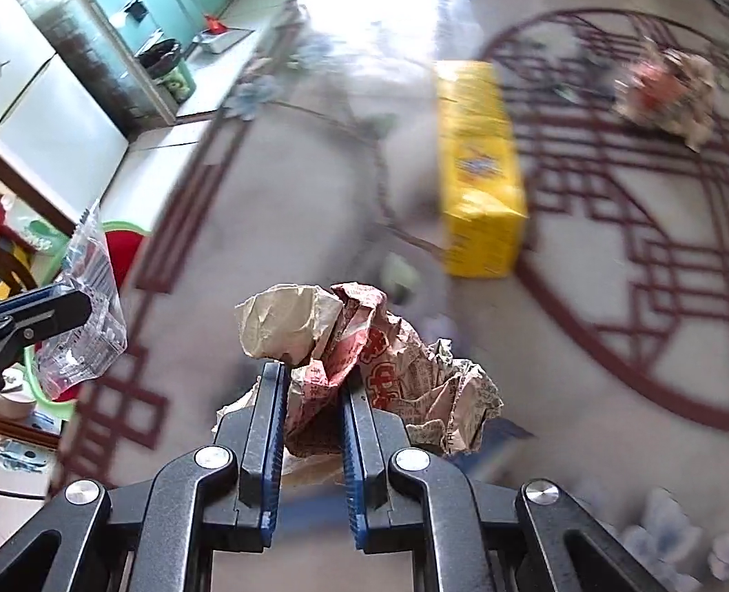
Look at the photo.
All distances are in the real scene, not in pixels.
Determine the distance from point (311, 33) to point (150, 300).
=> Approximately 13.3in.
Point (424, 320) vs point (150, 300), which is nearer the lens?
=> Point (424, 320).
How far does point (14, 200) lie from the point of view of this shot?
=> Approximately 50.2in.
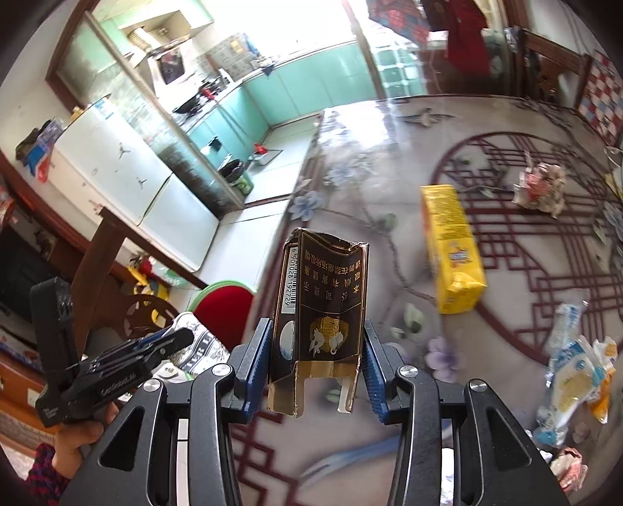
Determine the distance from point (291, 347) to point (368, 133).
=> Approximately 19.0in.
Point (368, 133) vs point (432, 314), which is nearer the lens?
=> Point (432, 314).
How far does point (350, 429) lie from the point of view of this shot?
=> Approximately 7.8in.
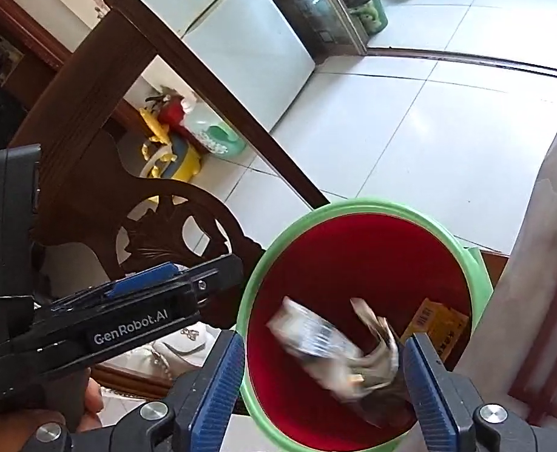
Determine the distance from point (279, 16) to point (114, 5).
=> Approximately 52.5in.
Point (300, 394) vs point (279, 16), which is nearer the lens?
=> Point (300, 394).
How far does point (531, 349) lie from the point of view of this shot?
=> Approximately 6.1in.
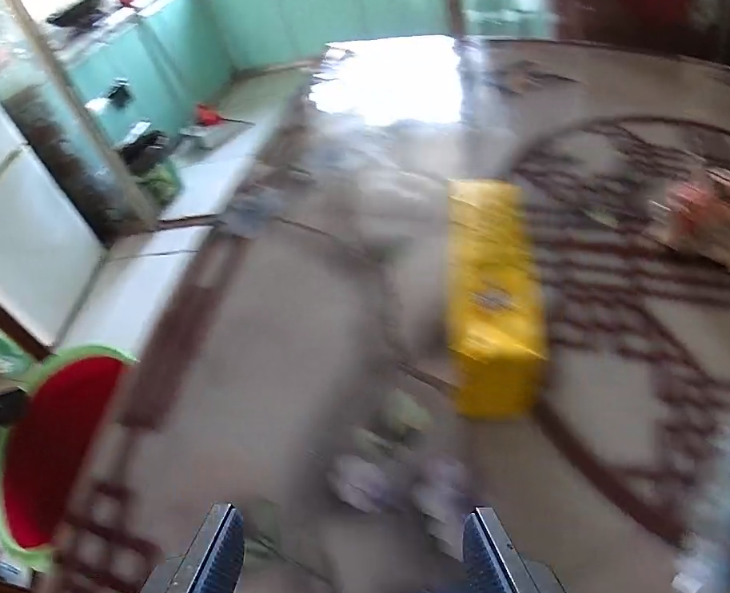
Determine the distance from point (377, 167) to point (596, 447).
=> Approximately 11.8in.
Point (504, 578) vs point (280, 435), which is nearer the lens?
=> Point (504, 578).
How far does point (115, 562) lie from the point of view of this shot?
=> Approximately 9.5in.
